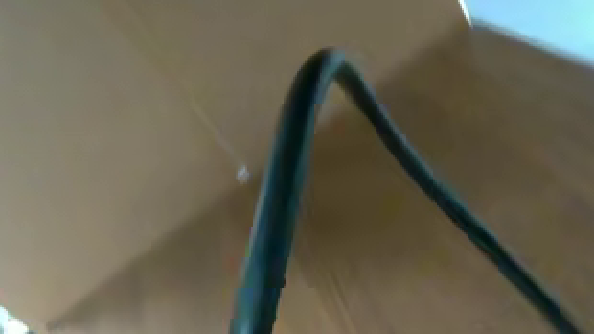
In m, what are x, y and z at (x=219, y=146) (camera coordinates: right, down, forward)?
(-0.115, -0.029, 0.902)

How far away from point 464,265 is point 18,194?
0.58 meters

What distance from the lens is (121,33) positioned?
783 millimetres

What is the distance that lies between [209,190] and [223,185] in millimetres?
22

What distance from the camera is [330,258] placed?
29.19 inches

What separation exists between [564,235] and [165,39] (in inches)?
20.64

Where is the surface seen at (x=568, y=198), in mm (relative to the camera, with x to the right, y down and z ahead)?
(270, 32, 645)

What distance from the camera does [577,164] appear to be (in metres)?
0.67

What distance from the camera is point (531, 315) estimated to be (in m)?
0.57

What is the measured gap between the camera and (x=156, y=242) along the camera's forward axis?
0.93 metres

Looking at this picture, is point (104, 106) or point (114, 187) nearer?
point (104, 106)

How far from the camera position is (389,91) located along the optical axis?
0.94 metres

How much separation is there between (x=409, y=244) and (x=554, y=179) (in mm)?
165

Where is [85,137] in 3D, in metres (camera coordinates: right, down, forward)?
(-0.286, -0.040, 0.819)

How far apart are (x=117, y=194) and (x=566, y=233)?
573 mm

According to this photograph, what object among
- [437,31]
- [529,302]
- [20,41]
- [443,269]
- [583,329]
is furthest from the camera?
[437,31]

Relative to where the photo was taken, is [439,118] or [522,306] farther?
[439,118]

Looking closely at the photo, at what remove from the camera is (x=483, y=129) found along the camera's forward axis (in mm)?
776

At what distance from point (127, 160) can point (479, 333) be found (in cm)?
51.4

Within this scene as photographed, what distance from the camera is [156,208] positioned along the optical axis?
2.964ft

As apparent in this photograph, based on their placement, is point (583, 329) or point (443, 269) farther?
point (443, 269)

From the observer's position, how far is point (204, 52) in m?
0.84

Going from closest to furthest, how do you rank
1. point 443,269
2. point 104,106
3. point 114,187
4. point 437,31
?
point 443,269 → point 104,106 → point 114,187 → point 437,31
